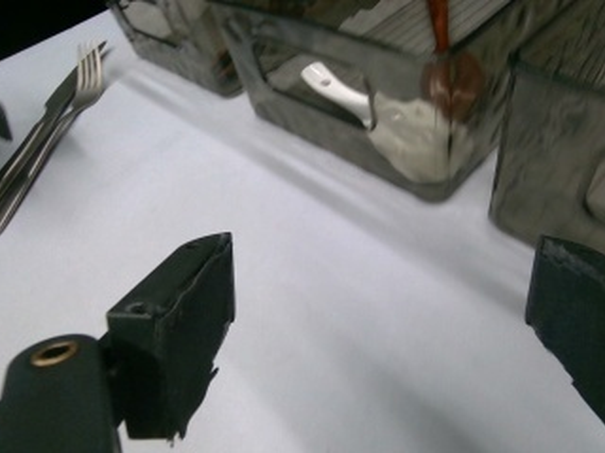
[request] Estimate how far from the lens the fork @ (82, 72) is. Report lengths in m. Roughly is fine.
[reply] 0.37 meters.
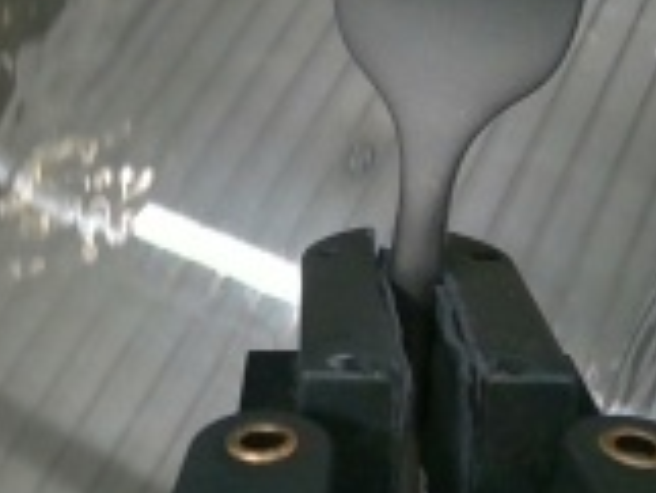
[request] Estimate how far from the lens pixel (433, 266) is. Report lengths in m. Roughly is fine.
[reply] 0.10 meters.
